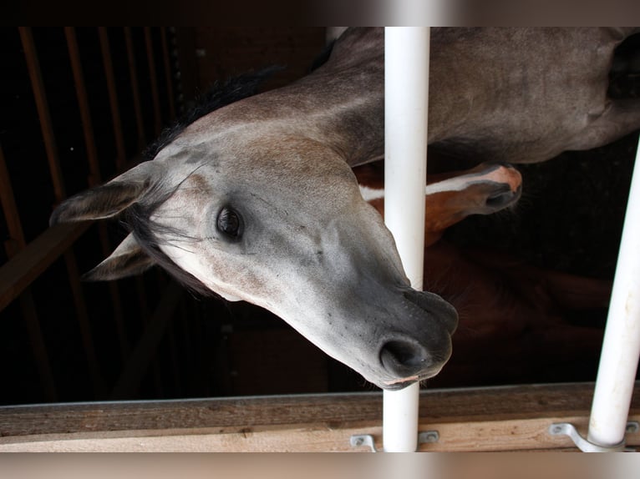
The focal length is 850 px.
Input: Hey, how wide's the white metal pipe seen at [406, 194]? Measure in m. Number only.
Output: 0.06
Input: Need depth of the white metal pipe seen at [406, 194] from the camera. Measure in m. Number only.
Output: 1.32
